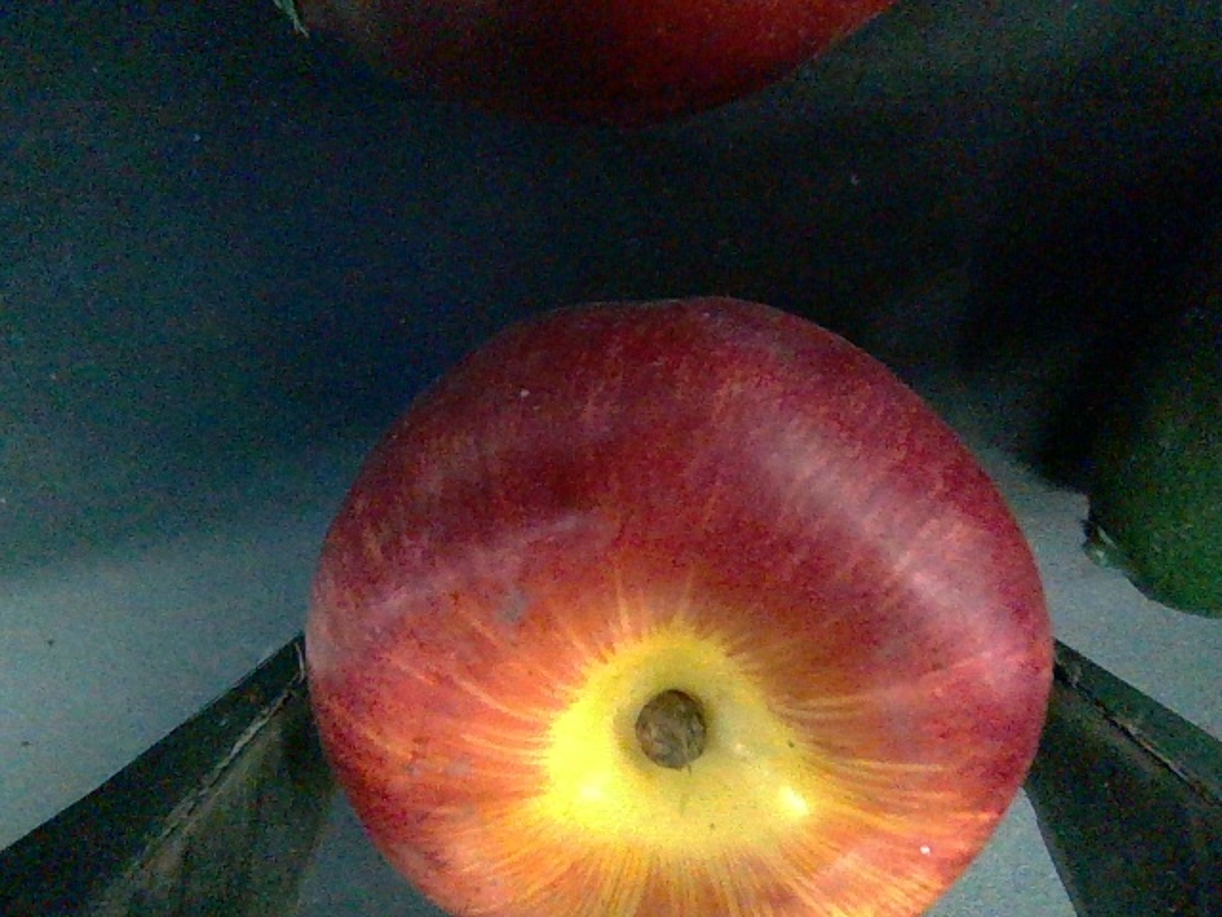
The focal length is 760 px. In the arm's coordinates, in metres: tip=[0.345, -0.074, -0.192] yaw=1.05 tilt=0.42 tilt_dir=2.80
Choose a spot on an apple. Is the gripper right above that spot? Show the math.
Apple: at (676, 629)
Where the gripper would land: (671, 638)
Offset right in the picture ~ 0.001 m
Offset up in the picture ~ 0.013 m
Picture right, in the arm's axes = (cos(yaw), sin(yaw)) = (cos(1.05), sin(1.05)) = (0.498, 0.867)
Picture up, in the arm's axes = (-sin(yaw), cos(yaw)) = (-0.867, 0.498)
Move = offset right * picture right + offset up * picture up = 0.001 * (0.498, 0.867) + 0.013 * (-0.867, 0.498) = (-0.011, 0.007) m
Target = tip + move = (0.345, -0.074) + (-0.011, 0.007) = (0.334, -0.067) m
Distance to move = sqrt((-0.011)**2 + 0.007**2) = 0.013 m
Lined up (within 0.02 m)? 0.013 < 0.02, so yes
